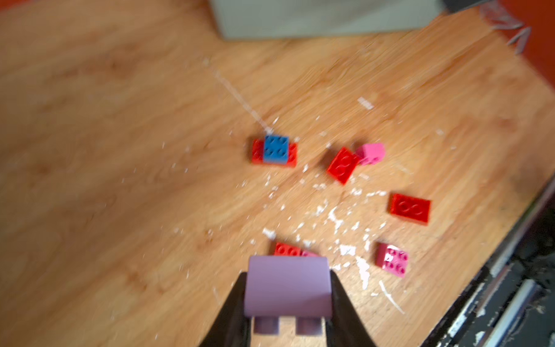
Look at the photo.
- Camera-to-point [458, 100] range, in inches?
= 14.3
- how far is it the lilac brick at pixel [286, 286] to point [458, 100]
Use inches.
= 18.4
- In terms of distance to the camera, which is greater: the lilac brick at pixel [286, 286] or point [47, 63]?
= point [47, 63]
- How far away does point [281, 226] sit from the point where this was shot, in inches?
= 11.3
